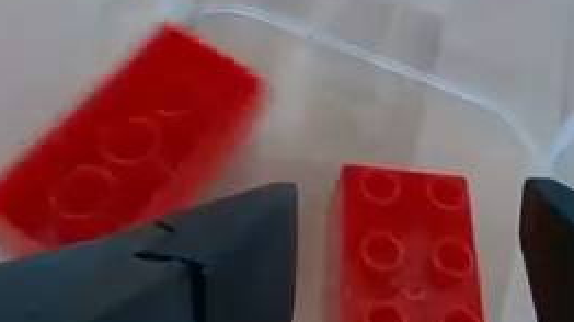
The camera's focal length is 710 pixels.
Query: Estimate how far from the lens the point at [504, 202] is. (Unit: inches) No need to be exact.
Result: The camera is 8 in from the point at [504, 202].
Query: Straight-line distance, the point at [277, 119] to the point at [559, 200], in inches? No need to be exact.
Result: The distance is about 5 in.
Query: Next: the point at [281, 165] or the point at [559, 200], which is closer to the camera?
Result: The nearer one is the point at [559, 200].
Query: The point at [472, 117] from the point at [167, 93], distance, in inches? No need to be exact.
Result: 4 in or so.
